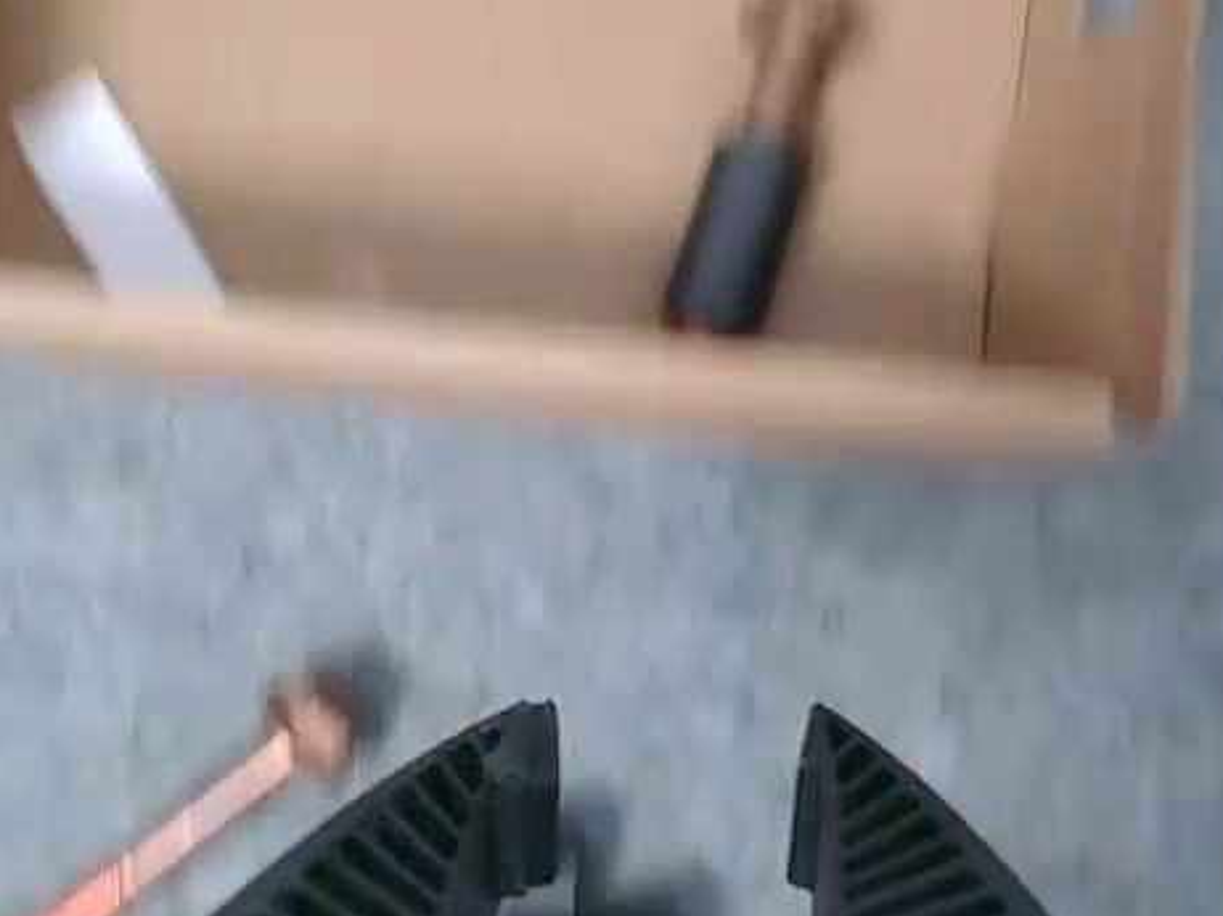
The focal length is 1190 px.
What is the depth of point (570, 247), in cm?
21.3
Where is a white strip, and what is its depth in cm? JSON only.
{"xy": [109, 173], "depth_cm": 21.5}
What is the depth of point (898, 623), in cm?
21.1
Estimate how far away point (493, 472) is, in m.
0.214
